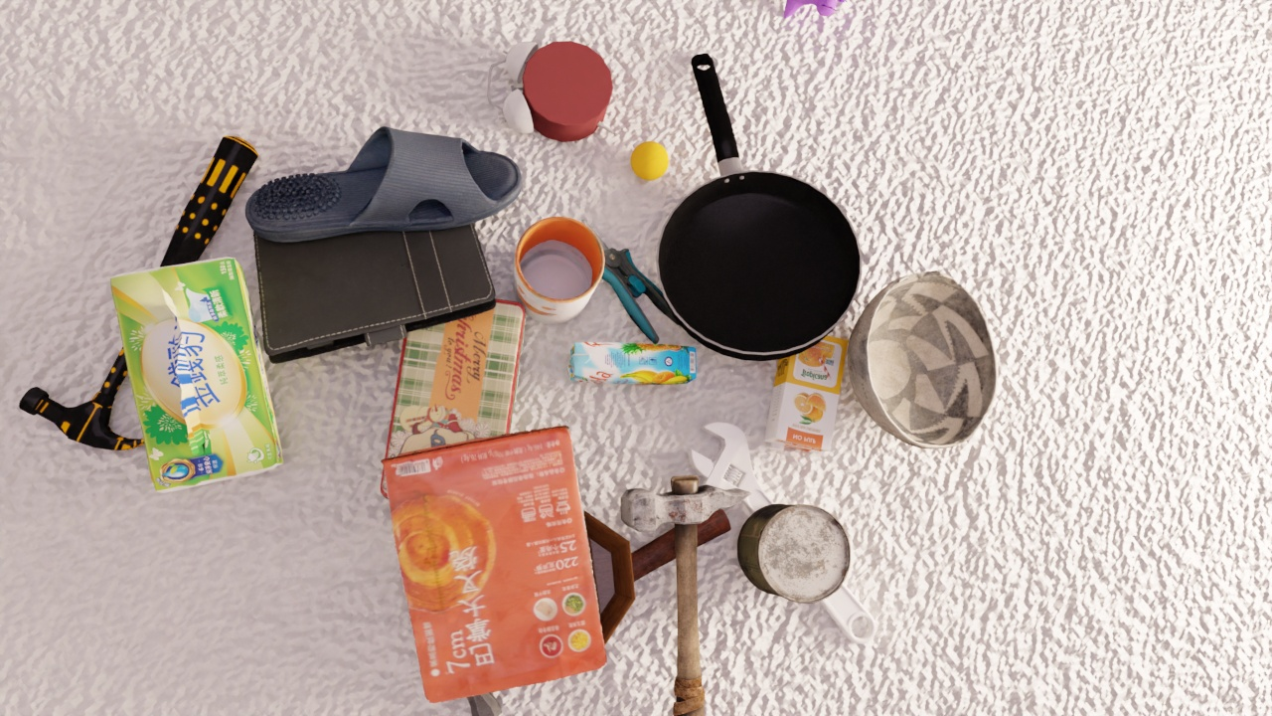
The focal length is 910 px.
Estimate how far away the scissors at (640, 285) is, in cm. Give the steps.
Opposite edges: (618, 249), (678, 325)
Physical size parallel to the image plane ≈ 9.9 cm
Apparent size = √((678 - 618)² + (325 - 249)²) = 97 px
Distance from the camera = focal length × physical size / apparent size = 910 × 9.9 / 97 = 92.9 cm
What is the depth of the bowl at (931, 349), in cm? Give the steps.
Opposite edges: (925, 272), (925, 448)
Physical size parallel to the image plane ≈ 18.0 cm
Apparent size = 448 - 272 = 176 px
Distance from the camera = focal length × physical size / apparent size = 910 × 18.0 / 176 = 93.1 cm
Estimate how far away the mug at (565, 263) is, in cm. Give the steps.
Opposite edges: (558, 216), (558, 323)
Physical size parallel to the image plane ≈ 10.3 cm
Apparent size = 323 - 216 = 107 px
Distance from the camera = focal length × physical size / apparent size = 910 × 10.3 / 107 = 87.6 cm
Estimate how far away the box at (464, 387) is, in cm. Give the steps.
Opposite edges: (497, 300), (497, 436)
Physical size parallel to the image plane ≈ 13.0 cm
Apparent size = 436 - 300 = 136 px
Distance from the camera = focal length × physical size / apparent size = 910 × 13.0 / 136 = 87.0 cm
